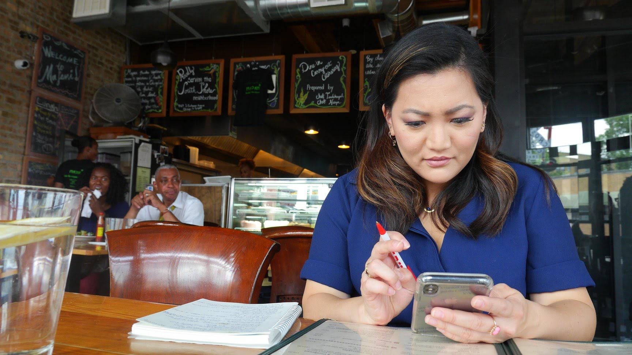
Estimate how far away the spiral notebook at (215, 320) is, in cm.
72.6
